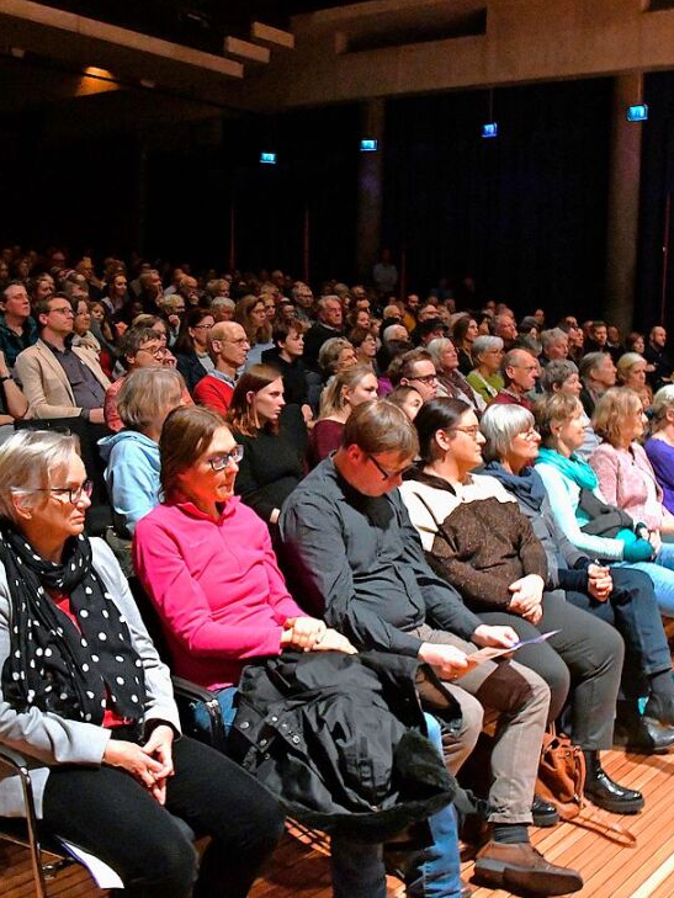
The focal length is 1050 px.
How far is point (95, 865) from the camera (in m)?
1.718
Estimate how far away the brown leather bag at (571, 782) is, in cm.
271.7
